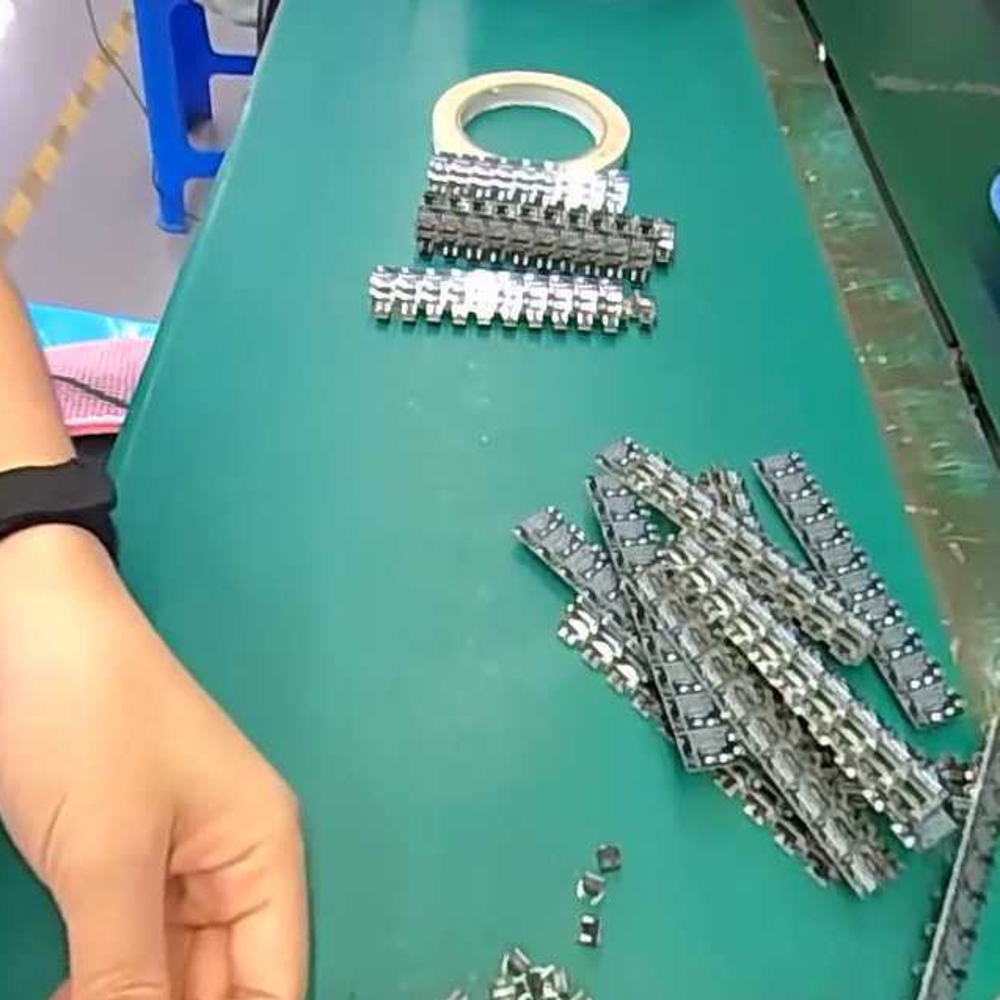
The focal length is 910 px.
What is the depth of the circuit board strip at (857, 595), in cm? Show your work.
Endpoints: (766, 456), (944, 723)
Physical span ≈ 11.2 cm
Apparent span = sqrt((944 - 766)^2 + (723 - 456)^2) = 321 px
Distance from the camera = focal length * physical span / apparent span = 910 * 11.2 / 321 = 31.8 cm
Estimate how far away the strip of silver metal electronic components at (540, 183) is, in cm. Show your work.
Endpoints: (426, 173), (629, 191)
Physical span ≈ 10.1 cm
Apparent span = sqrt((629 - 426)^2 + (191 - 173)^2) = 204 px
Distance from the camera = focal length * physical span / apparent span = 910 * 10.1 / 204 = 45.1 cm
